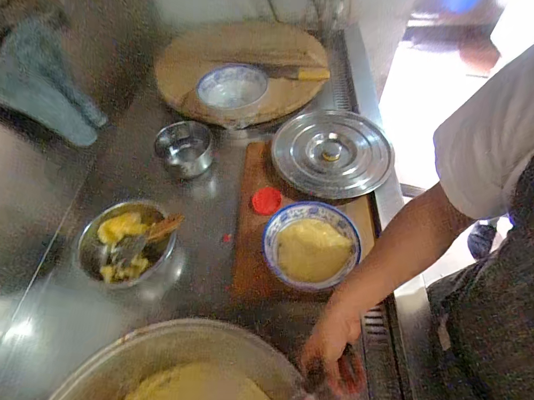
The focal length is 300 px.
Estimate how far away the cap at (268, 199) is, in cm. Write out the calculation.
Endpoints: (250, 200), (282, 200)
Actual size ≈ 7.4 cm
Size in the image = 282 − 250 = 32 px
Distance = focal length × actual size ÷ size in the image = 300 × 7.4 ÷ 32 = 69.4 cm
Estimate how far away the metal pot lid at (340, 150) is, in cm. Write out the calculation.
Endpoints: (270, 154), (393, 154)
Actual size ≈ 32.4 cm
Size in the image = 393 − 270 = 123 px
Distance = focal length × actual size ÷ size in the image = 300 × 32.4 ÷ 123 = 79.0 cm
